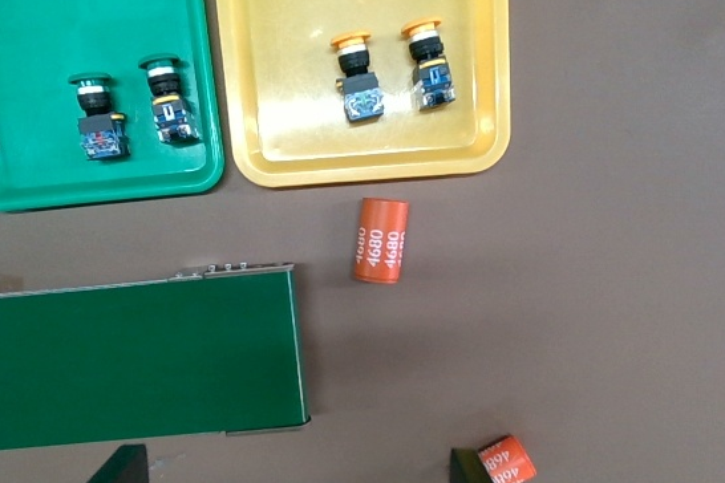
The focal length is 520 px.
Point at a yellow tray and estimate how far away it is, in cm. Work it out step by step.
Location: (283, 3)
Edges: (225, 70), (508, 65)
Size in the image = √((508 - 225)² + (70 - 65)²) = 283 px
True size ≈ 26.4 cm
Distance = focal length · true size / size in the image = 520 · 26.4 / 283 = 48.5 cm
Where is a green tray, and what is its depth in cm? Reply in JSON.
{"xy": [20, 20], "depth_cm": 49.1}
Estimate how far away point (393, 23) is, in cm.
49.5
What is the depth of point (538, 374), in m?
0.561
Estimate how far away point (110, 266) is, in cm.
53.5
